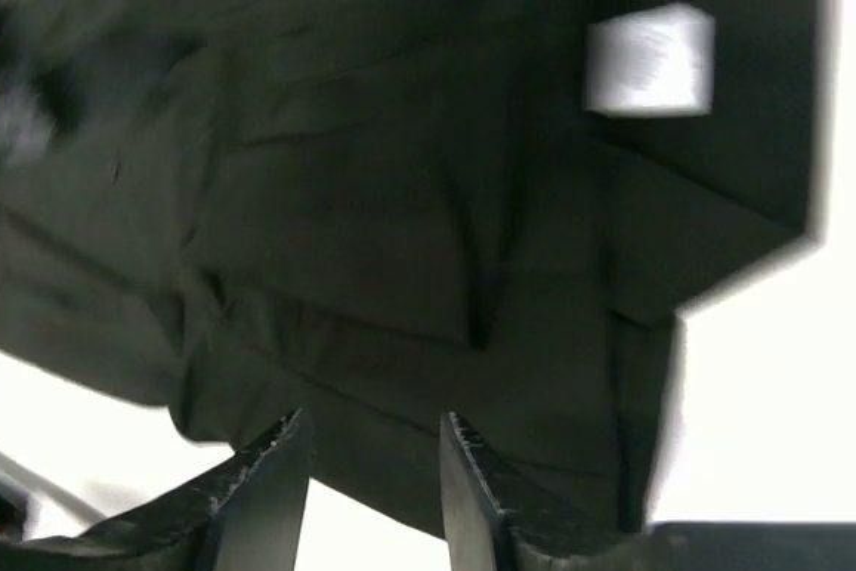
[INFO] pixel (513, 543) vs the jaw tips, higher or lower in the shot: lower
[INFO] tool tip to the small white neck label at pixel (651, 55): 164 millimetres
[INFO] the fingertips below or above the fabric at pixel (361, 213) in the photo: below
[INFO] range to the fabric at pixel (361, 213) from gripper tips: 143 millimetres
